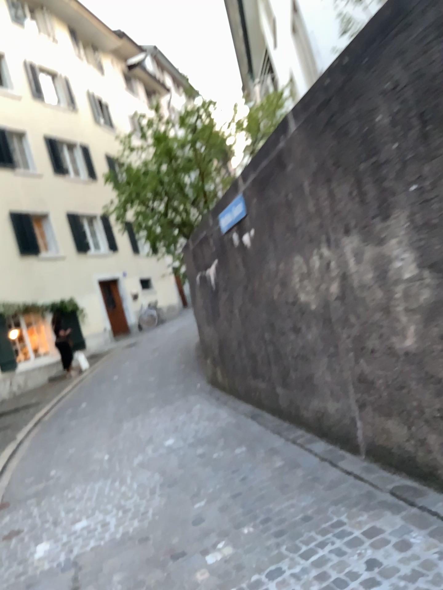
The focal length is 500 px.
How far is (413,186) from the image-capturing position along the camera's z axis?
2.49 metres

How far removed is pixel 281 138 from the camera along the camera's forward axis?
3.74 m

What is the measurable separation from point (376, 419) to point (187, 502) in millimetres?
1454

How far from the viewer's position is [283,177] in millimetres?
3785

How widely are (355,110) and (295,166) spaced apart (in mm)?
804

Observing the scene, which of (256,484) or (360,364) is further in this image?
(256,484)

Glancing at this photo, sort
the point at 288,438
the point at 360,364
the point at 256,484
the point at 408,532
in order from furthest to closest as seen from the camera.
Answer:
the point at 288,438 > the point at 256,484 > the point at 360,364 > the point at 408,532

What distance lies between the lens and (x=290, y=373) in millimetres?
4309

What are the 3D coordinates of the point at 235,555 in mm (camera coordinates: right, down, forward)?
(80, 1425, 2643)

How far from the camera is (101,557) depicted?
3.11 meters

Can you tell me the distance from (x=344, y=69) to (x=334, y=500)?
2.52m

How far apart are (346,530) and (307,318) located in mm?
1621

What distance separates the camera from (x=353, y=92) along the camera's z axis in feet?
9.16

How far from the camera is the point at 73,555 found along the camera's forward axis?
3.25m

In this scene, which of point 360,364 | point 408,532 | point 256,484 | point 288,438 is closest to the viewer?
point 408,532

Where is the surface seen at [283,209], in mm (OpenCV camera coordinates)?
(498, -620, 3887)

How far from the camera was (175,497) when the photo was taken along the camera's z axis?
365 cm

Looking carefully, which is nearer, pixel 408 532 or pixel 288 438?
pixel 408 532

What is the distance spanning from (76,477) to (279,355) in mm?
2278

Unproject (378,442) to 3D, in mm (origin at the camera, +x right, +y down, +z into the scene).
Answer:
(1000, 975, 3135)

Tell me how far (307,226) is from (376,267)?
31.8 inches

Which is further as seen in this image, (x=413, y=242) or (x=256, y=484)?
(x=256, y=484)

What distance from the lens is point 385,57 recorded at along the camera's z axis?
8.25ft
